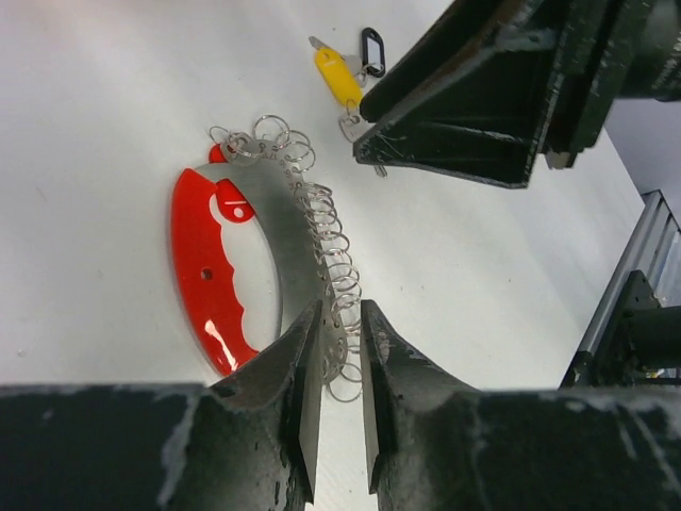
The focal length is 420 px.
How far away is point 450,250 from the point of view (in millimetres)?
332

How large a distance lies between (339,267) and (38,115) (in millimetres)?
176

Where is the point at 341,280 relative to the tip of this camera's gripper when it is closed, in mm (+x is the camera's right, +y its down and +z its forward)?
(-1, -3, 117)

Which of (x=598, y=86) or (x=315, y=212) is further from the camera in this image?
(x=315, y=212)

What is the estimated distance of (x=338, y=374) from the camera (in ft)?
0.816

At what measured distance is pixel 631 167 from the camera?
642 mm

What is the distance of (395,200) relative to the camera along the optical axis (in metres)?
0.311

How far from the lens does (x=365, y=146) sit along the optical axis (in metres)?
0.194

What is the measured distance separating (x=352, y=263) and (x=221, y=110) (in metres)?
0.124

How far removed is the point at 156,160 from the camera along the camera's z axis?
21.9 cm

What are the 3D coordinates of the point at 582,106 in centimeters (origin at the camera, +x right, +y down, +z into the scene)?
(9.0, -5.7, 15.7)

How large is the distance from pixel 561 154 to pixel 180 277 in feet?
0.603

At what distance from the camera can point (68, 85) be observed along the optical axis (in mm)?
204

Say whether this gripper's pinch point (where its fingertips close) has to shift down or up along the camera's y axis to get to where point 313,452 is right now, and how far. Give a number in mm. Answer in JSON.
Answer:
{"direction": "down", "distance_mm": 29}

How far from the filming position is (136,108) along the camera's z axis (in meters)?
0.220

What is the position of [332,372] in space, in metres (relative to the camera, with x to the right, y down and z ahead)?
(-0.009, 0.070, 0.247)

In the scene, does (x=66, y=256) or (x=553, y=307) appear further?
(x=553, y=307)

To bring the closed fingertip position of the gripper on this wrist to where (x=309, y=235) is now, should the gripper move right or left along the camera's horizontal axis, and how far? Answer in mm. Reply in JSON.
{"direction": "left", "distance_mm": 21}

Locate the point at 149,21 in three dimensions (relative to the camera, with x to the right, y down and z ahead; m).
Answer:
(-0.113, -0.134, 0.236)

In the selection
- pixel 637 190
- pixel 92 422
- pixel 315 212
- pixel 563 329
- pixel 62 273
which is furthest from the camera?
pixel 637 190

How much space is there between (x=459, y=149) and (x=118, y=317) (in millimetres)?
174

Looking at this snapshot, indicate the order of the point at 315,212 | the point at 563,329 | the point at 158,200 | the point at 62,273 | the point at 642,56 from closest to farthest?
the point at 642,56 → the point at 62,273 → the point at 158,200 → the point at 315,212 → the point at 563,329

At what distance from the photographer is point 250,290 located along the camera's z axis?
0.231 meters

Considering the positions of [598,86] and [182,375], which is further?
[182,375]

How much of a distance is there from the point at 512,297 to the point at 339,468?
0.702 ft

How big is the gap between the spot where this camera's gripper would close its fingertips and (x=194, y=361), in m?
0.098

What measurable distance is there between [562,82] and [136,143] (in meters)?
0.201
